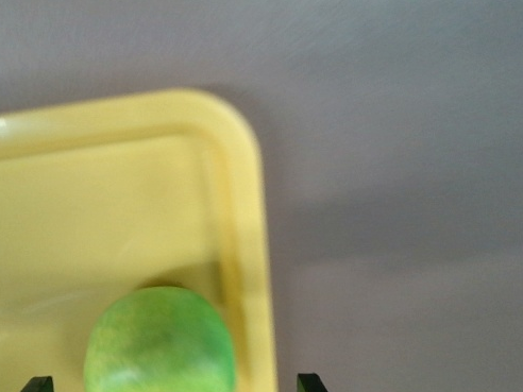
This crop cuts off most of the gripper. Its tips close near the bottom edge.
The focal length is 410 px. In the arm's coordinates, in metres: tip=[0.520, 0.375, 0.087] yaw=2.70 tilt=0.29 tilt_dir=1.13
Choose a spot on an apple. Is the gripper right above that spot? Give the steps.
Apple: pixel (161, 364)
Where the gripper would land: (181, 296)
Offset right in the picture ~ -0.008 m
Offset up in the picture ~ -0.015 m
Picture right, in the arm's axes = (cos(yaw), sin(yaw)) = (cos(2.70), sin(2.70)) = (-0.904, 0.427)
Picture up, in the arm's axes = (-sin(yaw), cos(yaw)) = (-0.427, -0.904)
Move = offset right * picture right + offset up * picture up = -0.008 * (-0.904, 0.427) + (-0.015) * (-0.427, -0.904) = (0.014, 0.010) m
Goal = tip + move = (0.520, 0.375) + (0.014, 0.010) = (0.534, 0.385) m
Distance to move = sqrt(0.014**2 + 0.010**2) = 0.017 m
Lined up (within 0.02 m)? 0.017 < 0.02, so yes
